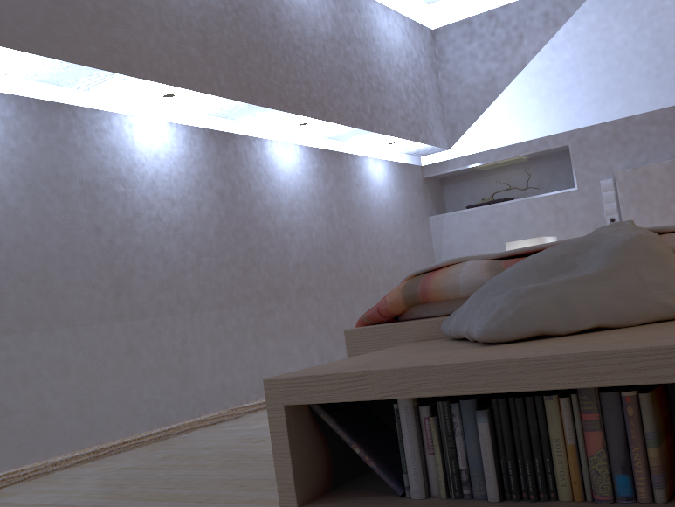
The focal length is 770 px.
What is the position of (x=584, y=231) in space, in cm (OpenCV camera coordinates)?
(153, -14, 478)

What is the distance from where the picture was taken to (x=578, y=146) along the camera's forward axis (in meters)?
4.80

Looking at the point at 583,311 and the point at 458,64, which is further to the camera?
the point at 458,64

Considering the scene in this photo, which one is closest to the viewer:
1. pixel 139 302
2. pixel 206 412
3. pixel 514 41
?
pixel 139 302

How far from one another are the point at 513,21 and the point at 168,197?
2.83 meters

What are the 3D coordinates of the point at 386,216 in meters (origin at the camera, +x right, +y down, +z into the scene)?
(0.31, -0.23, 4.84)

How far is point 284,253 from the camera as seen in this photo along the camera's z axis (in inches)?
153

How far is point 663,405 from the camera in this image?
126 centimetres

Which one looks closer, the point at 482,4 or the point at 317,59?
the point at 317,59

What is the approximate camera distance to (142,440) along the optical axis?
2.93 m

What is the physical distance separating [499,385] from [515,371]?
1.4 inches

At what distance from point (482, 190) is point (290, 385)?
4206 millimetres

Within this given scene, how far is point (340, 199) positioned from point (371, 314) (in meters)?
2.27

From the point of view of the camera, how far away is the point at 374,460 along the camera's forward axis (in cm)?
147

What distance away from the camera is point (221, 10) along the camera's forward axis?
11.2ft

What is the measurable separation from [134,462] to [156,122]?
4.72 ft

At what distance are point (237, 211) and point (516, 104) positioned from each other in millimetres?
2254

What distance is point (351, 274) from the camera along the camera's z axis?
14.4 ft

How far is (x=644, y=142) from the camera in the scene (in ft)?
15.1

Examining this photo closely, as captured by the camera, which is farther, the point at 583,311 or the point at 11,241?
the point at 11,241

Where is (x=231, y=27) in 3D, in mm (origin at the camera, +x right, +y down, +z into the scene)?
(-467, -997, 3450)

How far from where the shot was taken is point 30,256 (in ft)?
8.76

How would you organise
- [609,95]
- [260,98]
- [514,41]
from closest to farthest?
[260,98]
[609,95]
[514,41]
